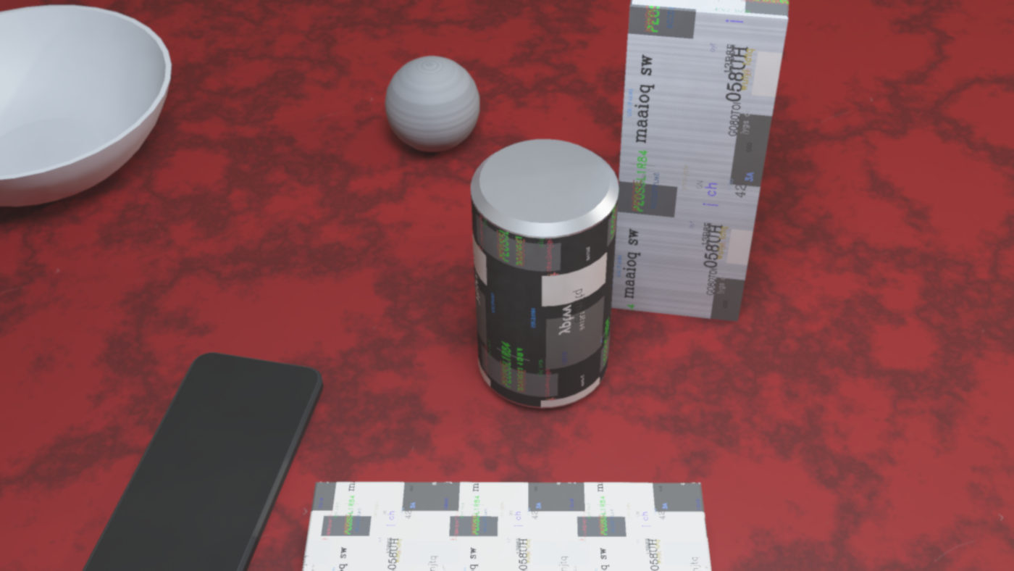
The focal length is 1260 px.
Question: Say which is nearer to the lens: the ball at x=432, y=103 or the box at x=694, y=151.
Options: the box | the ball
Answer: the box

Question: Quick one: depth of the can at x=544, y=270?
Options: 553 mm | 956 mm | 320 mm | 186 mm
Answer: 553 mm

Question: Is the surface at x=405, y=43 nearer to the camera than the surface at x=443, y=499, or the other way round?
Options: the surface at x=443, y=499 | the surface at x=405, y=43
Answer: the surface at x=443, y=499

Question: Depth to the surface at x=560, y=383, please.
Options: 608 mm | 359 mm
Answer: 608 mm

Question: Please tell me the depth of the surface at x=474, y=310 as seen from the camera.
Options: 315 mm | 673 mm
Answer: 673 mm

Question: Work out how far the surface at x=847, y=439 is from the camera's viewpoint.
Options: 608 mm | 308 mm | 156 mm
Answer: 608 mm

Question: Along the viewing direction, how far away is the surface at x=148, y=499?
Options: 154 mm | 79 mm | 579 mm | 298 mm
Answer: 579 mm

